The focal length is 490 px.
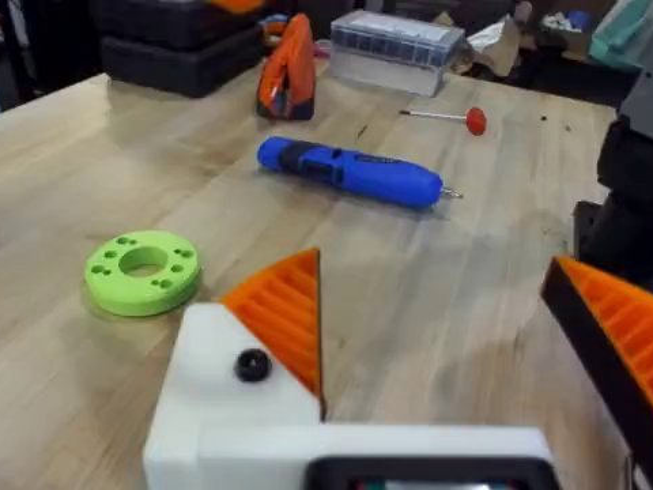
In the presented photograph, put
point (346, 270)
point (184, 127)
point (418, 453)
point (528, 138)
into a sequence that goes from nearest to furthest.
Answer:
point (418, 453) → point (346, 270) → point (184, 127) → point (528, 138)

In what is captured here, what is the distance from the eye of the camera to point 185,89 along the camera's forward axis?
0.711m

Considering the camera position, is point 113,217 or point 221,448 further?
point 113,217

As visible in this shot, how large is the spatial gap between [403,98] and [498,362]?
1.749ft

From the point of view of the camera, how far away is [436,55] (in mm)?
765

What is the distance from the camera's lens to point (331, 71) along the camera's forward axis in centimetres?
86.1

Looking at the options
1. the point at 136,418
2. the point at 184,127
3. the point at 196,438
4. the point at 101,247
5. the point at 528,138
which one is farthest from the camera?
the point at 528,138

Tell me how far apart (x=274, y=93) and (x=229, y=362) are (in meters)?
0.559

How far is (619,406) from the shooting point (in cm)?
15.6

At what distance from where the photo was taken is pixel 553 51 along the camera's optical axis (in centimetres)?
140.2

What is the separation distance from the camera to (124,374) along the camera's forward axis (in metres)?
0.331

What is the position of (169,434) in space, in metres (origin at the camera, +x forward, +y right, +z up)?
(0.121, -0.039, -0.047)

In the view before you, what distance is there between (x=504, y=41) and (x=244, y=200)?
100.0 centimetres

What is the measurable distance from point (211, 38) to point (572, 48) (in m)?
1.097

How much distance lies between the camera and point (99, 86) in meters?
0.722

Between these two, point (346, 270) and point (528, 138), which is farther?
point (528, 138)

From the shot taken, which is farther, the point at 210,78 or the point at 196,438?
the point at 210,78

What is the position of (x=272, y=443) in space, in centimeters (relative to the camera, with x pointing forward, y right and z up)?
(9.9, -1.1, -4.0)

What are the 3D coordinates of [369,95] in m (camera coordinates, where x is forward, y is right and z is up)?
(0.796, 0.068, 0.238)

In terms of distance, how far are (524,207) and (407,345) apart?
27.2cm

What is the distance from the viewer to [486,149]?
2.223 ft

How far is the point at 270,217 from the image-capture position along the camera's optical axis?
19.52 inches

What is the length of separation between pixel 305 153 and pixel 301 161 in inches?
0.41
